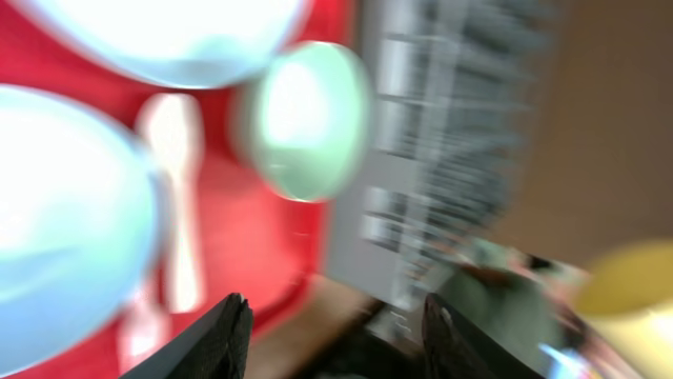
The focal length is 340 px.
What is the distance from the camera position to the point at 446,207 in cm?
53.7

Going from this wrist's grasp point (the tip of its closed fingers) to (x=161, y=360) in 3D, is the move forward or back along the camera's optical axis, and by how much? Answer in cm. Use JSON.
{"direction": "back", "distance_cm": 3.6}

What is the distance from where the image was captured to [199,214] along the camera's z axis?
0.819 feet

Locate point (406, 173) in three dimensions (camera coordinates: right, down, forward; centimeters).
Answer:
(6.4, -1.6, 31.8)

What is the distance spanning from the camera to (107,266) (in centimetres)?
18.4

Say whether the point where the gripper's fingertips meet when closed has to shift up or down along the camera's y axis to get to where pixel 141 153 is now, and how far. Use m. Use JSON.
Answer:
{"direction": "up", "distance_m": 0.056}

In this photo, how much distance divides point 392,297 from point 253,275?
0.480ft

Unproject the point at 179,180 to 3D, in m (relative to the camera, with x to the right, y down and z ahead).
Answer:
(-0.102, -0.007, 0.219)

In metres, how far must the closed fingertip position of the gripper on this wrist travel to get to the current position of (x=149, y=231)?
0.13

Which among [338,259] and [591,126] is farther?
[591,126]

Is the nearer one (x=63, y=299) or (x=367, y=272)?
(x=63, y=299)

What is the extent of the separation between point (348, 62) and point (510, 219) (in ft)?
2.33

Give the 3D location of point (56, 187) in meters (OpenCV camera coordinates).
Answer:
(-0.146, -0.002, 0.175)

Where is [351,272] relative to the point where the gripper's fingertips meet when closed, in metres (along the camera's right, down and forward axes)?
(0.017, 0.057, 0.285)

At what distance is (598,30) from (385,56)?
2.032 ft

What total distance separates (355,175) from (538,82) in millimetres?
604

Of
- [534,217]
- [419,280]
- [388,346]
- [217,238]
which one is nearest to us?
[217,238]

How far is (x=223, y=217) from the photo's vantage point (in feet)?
0.88

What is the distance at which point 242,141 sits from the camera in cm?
24.7

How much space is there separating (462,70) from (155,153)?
458mm

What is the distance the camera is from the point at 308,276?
14.61 inches

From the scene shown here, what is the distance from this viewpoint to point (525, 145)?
0.76 m

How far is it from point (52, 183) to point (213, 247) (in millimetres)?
117

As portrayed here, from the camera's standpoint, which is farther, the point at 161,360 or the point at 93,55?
the point at 93,55

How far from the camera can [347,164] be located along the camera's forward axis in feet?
1.01

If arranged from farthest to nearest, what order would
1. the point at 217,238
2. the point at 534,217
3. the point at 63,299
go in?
1. the point at 534,217
2. the point at 217,238
3. the point at 63,299

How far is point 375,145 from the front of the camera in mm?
330
